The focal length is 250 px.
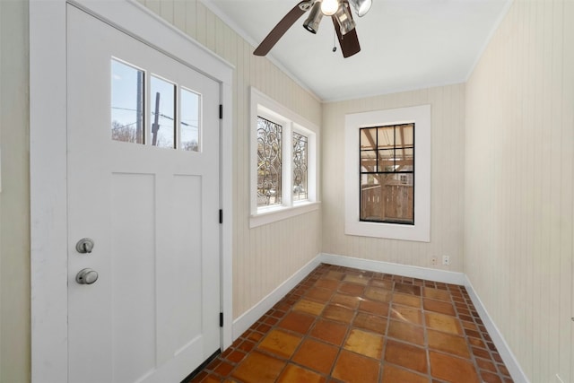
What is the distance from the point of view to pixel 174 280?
1.58m

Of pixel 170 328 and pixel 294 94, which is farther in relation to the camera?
pixel 294 94

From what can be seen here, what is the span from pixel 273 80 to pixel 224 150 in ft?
3.75

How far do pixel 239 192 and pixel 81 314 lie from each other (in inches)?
49.8

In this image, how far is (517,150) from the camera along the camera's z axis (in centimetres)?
165

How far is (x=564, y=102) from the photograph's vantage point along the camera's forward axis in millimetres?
1170

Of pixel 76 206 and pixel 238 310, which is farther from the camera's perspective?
pixel 238 310

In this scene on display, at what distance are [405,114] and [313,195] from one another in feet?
5.64

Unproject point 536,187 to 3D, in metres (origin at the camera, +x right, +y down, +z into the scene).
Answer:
(1.41, -0.02, 1.40)

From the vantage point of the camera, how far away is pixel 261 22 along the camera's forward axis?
2018mm

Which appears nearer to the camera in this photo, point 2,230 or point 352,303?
point 2,230

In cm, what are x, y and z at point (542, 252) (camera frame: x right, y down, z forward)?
(139, 33, 136)

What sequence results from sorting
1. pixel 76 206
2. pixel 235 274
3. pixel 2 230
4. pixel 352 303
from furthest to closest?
pixel 352 303, pixel 235 274, pixel 76 206, pixel 2 230

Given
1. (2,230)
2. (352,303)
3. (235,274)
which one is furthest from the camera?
(352,303)

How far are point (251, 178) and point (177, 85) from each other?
0.97 m

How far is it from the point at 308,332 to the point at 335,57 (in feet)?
8.81

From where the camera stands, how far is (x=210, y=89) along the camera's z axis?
1.81 m

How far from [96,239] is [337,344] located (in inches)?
73.7

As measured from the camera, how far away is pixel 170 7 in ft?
4.90

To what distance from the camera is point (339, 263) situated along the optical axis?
153 inches

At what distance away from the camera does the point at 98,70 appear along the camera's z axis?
1172 millimetres

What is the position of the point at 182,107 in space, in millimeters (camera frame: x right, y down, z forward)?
(-680, -549, 1614)

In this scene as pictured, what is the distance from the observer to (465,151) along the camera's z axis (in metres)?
3.12
